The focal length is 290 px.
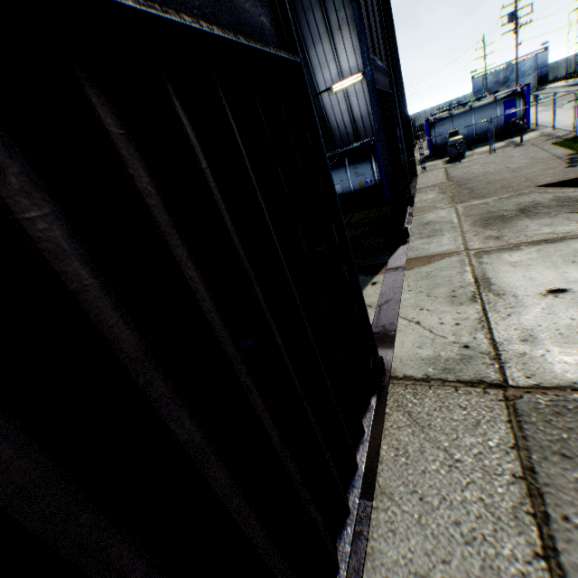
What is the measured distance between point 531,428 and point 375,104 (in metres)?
7.82

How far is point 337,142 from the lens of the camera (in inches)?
699

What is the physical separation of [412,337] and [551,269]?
125 inches

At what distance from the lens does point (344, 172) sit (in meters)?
15.2

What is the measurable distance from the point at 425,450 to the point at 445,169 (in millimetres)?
17609

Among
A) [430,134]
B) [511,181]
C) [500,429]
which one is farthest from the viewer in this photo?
[430,134]

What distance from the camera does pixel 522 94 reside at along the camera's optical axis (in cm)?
2141

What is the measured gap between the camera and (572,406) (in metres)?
3.34

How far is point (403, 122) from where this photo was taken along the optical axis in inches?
612

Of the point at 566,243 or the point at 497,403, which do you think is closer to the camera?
the point at 497,403

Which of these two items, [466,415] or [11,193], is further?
[466,415]

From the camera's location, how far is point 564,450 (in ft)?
9.84

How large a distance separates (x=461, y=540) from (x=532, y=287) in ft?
15.2

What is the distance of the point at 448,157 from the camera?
73.8 feet

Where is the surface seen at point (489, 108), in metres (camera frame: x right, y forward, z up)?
(15.56, 22.38, 13.95)

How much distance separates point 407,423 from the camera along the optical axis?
383cm

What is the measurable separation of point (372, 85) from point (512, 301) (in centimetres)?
621

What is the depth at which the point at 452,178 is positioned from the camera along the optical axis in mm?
14422

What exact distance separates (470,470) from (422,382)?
1.32 m

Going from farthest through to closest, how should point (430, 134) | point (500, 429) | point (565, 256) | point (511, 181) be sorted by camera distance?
1. point (430, 134)
2. point (511, 181)
3. point (565, 256)
4. point (500, 429)

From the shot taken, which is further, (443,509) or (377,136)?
(377,136)

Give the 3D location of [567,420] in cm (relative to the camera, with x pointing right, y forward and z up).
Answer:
(312, 324, -147)

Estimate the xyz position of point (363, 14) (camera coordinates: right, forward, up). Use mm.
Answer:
(1891, 7336, 6958)
